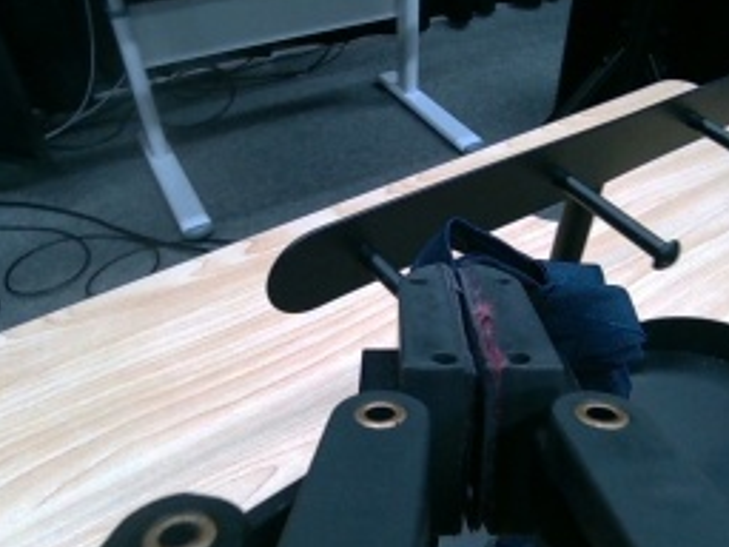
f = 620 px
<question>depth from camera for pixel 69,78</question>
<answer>1.74 m.</answer>
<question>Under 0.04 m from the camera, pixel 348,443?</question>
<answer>No.</answer>
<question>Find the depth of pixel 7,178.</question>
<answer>1.60 m.</answer>
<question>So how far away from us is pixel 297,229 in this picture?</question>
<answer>0.45 m.</answer>
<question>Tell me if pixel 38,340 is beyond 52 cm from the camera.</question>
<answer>No.</answer>
